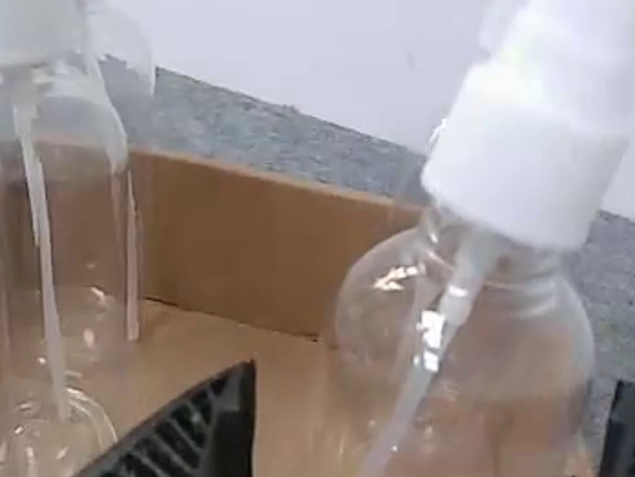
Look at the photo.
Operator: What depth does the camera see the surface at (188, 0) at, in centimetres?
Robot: Estimated at 39.5 centimetres.
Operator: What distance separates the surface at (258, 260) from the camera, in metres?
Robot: Looks like 0.241 metres.
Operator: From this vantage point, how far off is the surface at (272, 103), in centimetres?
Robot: The depth is 40.5 centimetres.
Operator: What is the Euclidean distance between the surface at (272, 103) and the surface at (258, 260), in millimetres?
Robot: approx 179 millimetres
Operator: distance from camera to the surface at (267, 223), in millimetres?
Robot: That's 235 millimetres.
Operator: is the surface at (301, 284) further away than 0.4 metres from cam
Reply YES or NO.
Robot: NO
